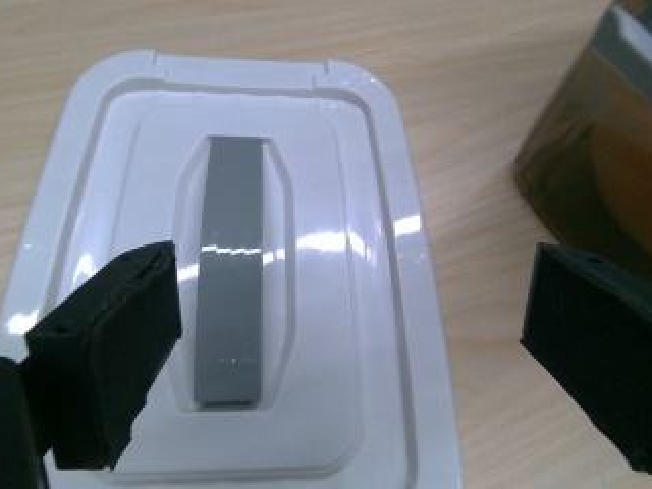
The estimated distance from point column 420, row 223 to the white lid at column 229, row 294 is 96 mm.
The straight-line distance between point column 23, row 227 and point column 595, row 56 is 234 mm.
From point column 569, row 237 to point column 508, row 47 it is 146 mm.
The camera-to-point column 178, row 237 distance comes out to 196 mm.
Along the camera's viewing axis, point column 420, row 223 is 210 mm out.
